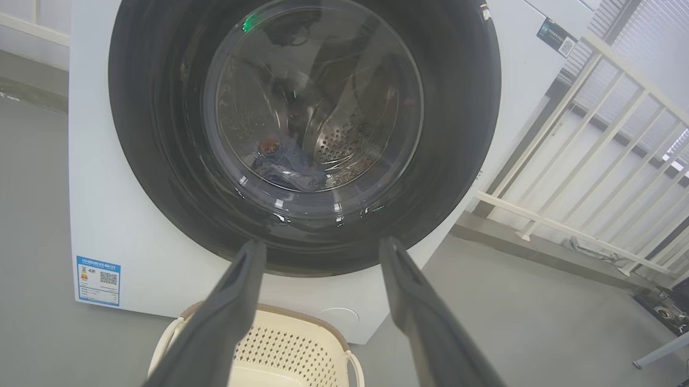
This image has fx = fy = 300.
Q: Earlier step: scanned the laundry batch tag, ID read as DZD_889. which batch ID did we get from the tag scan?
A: The tag scan gave batch ID DZD_889.
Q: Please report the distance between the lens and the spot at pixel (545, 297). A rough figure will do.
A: Approx. 53 inches.
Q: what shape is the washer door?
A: The washer door is round.
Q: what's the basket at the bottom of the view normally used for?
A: It's normally used for holding and carrying laundry.
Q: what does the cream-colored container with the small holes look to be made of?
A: It looks to be made of plastic.
